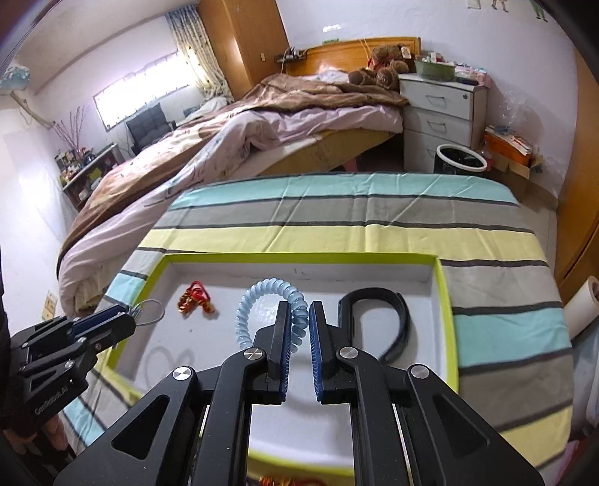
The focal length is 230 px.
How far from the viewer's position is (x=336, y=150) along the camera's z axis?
2.886ft

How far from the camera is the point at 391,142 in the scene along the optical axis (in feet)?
3.70

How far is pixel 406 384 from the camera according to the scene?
0.06 metres

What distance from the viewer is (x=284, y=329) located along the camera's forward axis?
0.09 meters

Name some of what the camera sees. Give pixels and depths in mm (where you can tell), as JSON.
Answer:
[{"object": "blue coil band", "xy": [260, 291]}, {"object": "shallow tray", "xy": [443, 299], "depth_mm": 133}]

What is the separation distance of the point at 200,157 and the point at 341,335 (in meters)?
0.70

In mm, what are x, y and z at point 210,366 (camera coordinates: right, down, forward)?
(-73, 97, 165)

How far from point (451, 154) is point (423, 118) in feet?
0.79

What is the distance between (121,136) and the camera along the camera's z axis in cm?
178.9

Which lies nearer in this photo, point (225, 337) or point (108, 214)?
point (225, 337)

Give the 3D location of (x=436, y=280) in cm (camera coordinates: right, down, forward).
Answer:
(10.5, 2.2, 15.1)

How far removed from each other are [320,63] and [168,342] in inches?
85.84

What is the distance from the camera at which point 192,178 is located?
23.36 inches

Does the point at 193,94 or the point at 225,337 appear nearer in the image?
the point at 225,337

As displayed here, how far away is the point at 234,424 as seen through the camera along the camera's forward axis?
4.5 centimetres

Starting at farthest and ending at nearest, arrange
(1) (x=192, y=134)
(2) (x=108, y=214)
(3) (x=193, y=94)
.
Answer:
(3) (x=193, y=94) > (1) (x=192, y=134) > (2) (x=108, y=214)

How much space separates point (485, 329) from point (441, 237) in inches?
4.18

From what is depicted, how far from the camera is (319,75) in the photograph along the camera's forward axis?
1.45 metres
